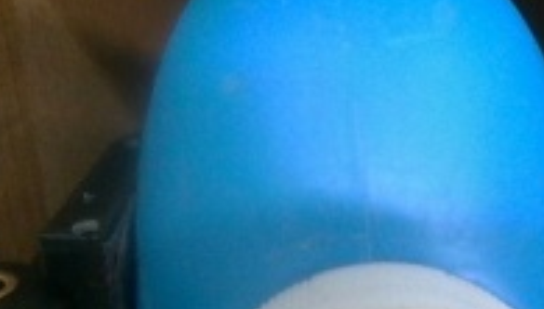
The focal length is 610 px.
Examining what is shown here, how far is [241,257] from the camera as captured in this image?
66 mm

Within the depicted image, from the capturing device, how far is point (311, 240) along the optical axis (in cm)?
6.4

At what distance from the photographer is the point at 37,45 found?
0.10 meters

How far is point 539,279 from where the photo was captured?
0.07 meters

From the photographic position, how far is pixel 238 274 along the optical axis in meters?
0.07

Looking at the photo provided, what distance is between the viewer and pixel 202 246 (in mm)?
68

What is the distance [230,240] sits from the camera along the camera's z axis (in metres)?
0.07

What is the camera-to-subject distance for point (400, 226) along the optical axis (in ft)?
0.21

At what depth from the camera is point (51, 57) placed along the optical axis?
0.298 ft
